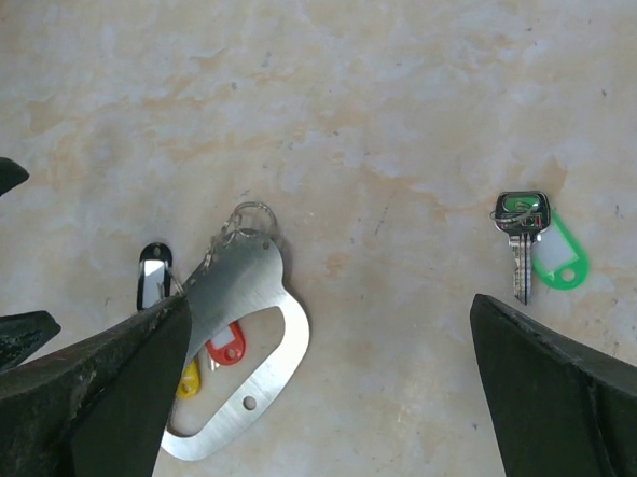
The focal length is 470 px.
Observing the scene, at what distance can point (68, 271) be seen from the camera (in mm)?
330

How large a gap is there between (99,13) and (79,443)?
1.140ft

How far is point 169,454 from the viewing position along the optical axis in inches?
11.06

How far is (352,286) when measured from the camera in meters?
0.246

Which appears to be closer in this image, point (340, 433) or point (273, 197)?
point (340, 433)

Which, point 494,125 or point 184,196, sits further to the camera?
point 184,196

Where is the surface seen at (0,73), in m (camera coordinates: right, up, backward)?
(-0.252, 0.131, -0.382)

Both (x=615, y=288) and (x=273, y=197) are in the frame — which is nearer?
(x=615, y=288)

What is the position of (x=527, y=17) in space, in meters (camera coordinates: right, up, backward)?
(0.104, 0.110, -0.224)

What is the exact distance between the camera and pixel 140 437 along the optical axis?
11.2 centimetres

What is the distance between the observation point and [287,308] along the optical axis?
0.258 meters

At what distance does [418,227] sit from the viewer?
0.772 feet

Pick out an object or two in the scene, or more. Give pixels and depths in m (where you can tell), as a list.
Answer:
- green-tagged key [527,243]: 0.213 m
- keyring [247,276]

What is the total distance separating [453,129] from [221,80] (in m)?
0.149

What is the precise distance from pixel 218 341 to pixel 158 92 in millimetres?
169

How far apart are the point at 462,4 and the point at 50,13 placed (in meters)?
0.313

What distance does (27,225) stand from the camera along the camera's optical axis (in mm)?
351

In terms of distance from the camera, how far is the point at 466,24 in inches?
9.31
